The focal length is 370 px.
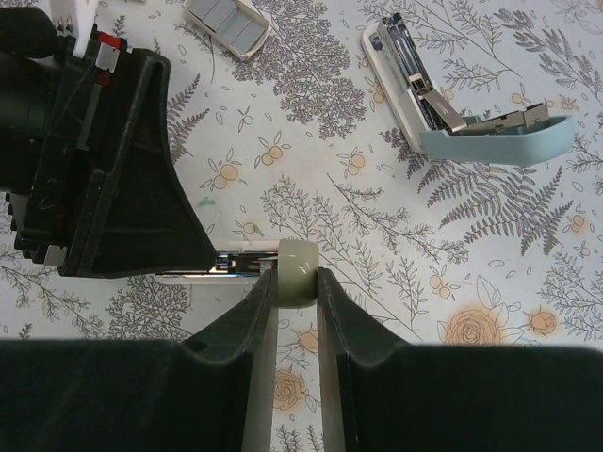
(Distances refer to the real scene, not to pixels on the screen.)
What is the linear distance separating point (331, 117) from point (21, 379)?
10.52 inches

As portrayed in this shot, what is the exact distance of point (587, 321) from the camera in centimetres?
27.5

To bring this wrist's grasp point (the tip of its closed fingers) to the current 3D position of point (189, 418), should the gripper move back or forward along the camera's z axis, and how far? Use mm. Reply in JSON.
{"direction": "back", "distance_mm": 104}

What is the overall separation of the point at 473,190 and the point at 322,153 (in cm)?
11.8

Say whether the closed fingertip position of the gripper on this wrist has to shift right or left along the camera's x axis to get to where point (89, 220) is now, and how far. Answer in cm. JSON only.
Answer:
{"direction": "left", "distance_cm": 8.5}

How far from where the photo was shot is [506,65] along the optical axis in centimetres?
29.1

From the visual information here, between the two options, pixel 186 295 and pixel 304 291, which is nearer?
pixel 304 291

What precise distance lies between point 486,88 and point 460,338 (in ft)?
0.635

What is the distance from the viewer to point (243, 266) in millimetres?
231

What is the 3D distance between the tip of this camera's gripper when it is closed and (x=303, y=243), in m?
0.017

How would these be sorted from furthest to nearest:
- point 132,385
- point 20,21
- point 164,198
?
point 164,198 → point 20,21 → point 132,385

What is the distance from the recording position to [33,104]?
0.136 m

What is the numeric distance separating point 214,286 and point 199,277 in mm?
20

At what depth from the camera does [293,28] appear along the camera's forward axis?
281 millimetres

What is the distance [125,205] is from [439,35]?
266mm

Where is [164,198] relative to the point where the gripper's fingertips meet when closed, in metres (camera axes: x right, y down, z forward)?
(-0.066, -0.035, 0.032)

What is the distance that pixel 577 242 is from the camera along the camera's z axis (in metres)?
0.281

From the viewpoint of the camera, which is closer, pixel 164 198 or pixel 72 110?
pixel 72 110

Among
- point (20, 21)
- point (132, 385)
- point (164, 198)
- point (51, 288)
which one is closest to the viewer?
point (132, 385)

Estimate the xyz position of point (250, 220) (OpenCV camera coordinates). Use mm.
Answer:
(-37, -7, 264)

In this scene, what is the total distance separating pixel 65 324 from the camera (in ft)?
0.816

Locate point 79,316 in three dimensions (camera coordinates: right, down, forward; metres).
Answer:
(-0.151, 0.059, 0.250)

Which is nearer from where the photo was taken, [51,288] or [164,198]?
[164,198]

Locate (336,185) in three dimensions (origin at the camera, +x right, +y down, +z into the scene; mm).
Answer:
(26, -32, 271)

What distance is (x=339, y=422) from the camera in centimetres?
7.0

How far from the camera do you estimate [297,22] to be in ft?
0.924

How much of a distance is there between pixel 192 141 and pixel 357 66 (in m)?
0.137
